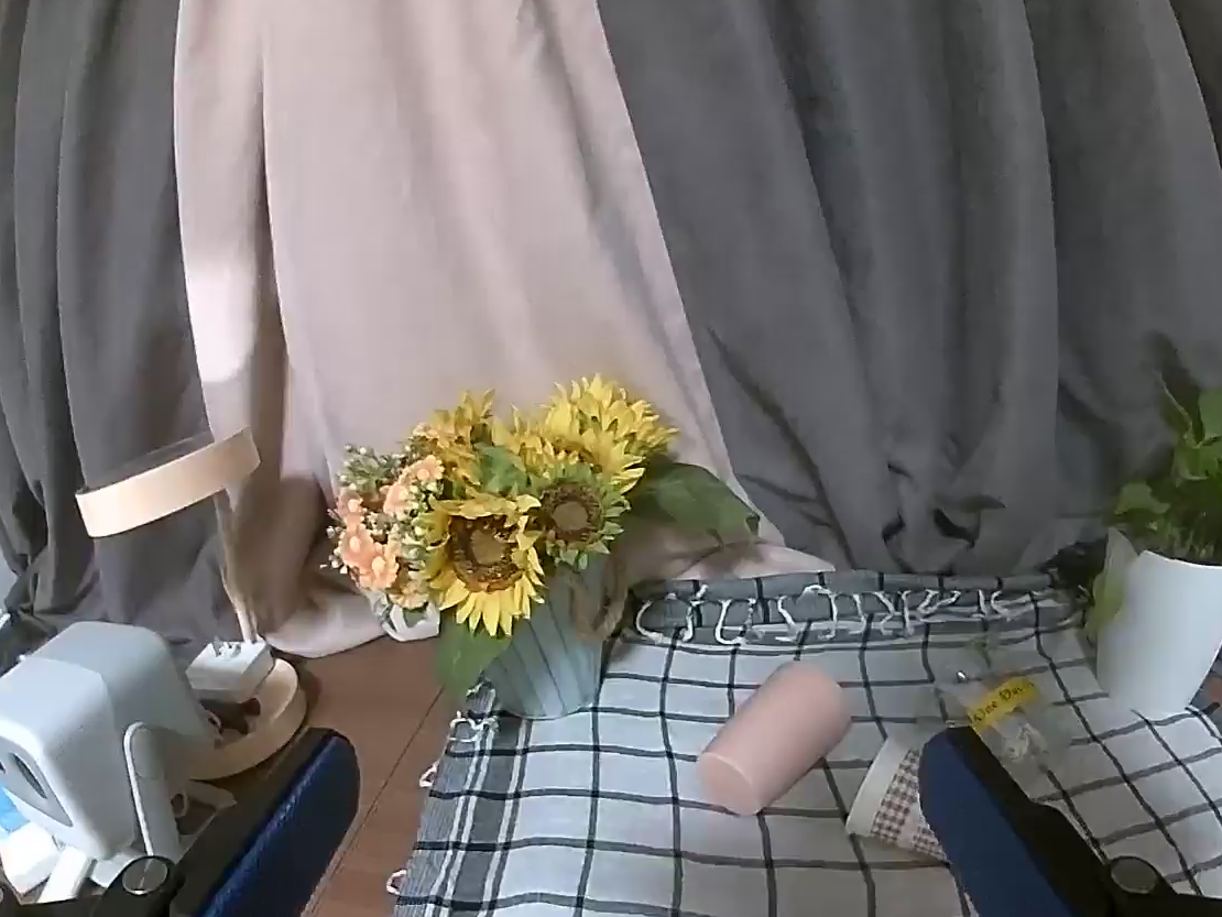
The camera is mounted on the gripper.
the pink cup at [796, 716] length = 12.5 cm.
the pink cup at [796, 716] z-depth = 46.8 cm.
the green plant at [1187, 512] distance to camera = 40.7 cm.
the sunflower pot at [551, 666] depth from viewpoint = 55.9 cm.
